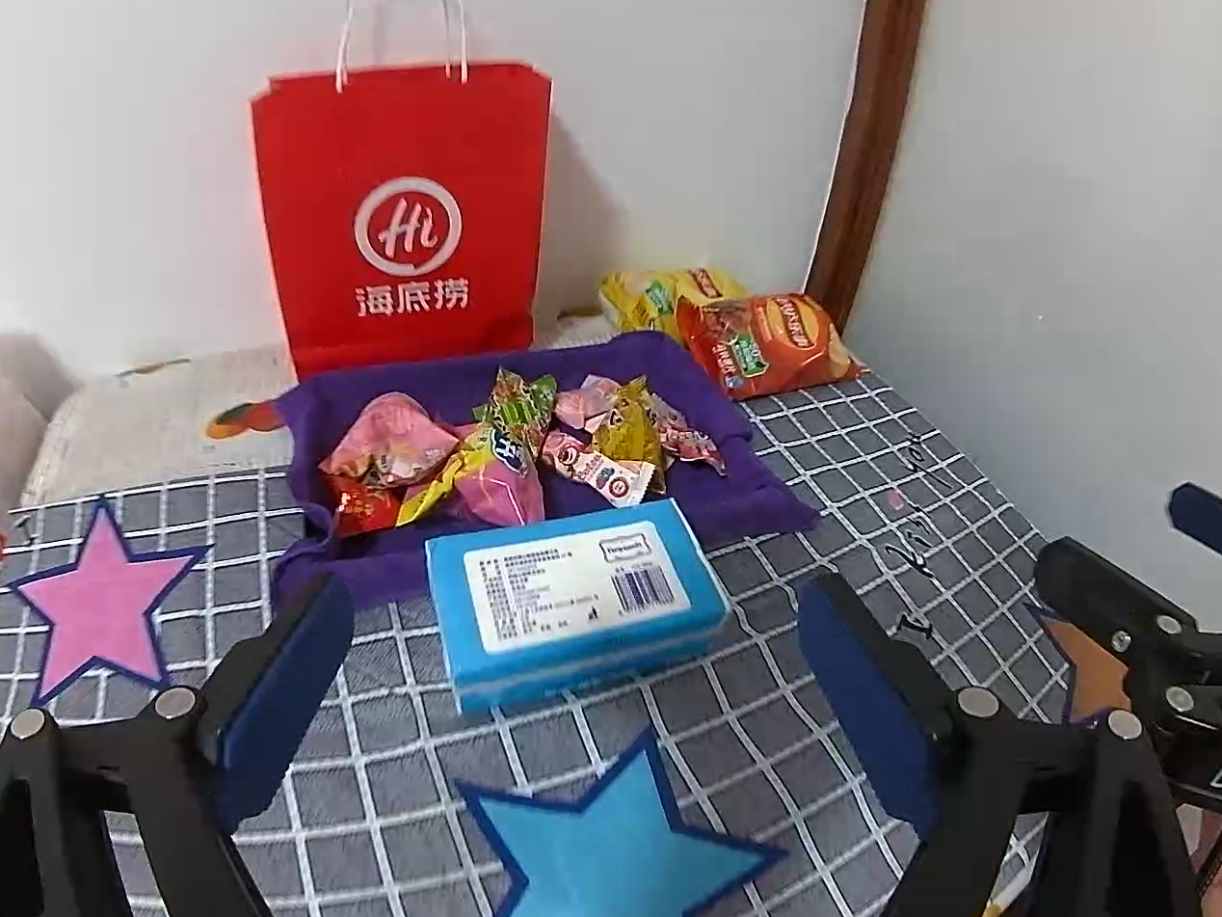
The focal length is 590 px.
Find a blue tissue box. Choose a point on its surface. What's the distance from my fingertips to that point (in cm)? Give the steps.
Where the fingertips would meet: pixel (575, 569), depth: about 13.1 cm
Blue tissue box: pixel (577, 605), depth: about 30.4 cm
Ahead = object depth - fingertip depth = 30.4 - 13.1 = 17.3 cm
Right of the fingertips: about 0.1 cm
Down from the fingertips: about 6.6 cm
Distance = sqrt(ahead^2 + right^2 + down^2) = sqrt(17.3^2 + 0.1^2 + 6.6^2) = 18.5 cm
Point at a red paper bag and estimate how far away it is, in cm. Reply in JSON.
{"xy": [401, 229], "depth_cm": 43.6}
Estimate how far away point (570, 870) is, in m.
0.232
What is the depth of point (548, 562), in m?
0.323
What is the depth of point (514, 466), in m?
0.376
